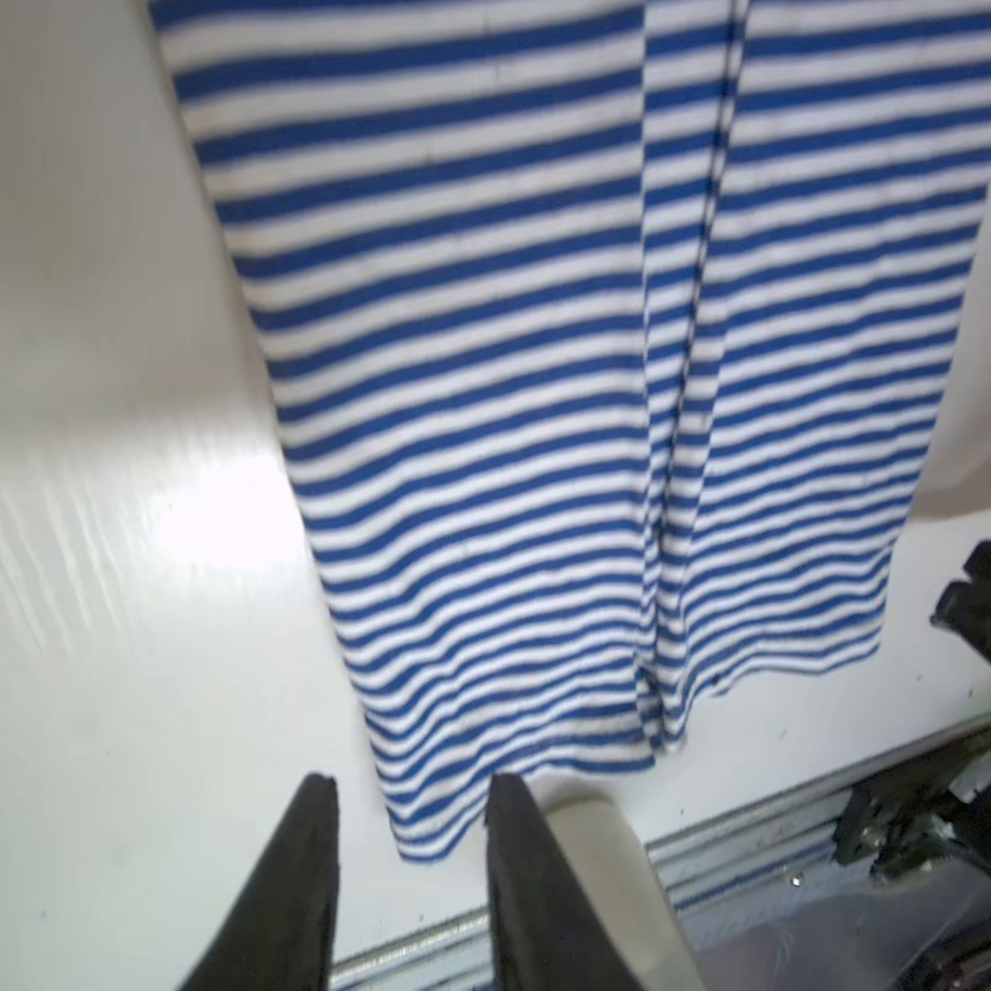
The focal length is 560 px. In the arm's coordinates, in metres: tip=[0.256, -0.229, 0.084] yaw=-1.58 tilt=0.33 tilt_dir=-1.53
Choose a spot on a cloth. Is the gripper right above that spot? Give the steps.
Cloth: at (598, 220)
Going straight down, the gripper lands at: (332, 571)
Error right in the image ≈ 0.067 m
Error up in the image ≈ 0.081 m
Image right, in the arm's axes = (cos(yaw), sin(yaw)) = (cos(-1.58), sin(-1.58)) = (-0.009, -1.000)
Image up, in the arm's axes = (-sin(yaw), cos(yaw)) = (1.000, -0.009)
Move = error right × image right + error up × image up = 0.067 × (-0.009, -1.000) + 0.081 × (1.000, -0.009) = (0.080, -0.068) m
Target = tip + move = (0.256, -0.229) + (0.080, -0.068) = (0.336, -0.297) m
Distance to move = √(0.080² + (-0.068)²) = 0.105 m
Lined up (within 0.02 m)? 0.105 ≥ 0.02, so no
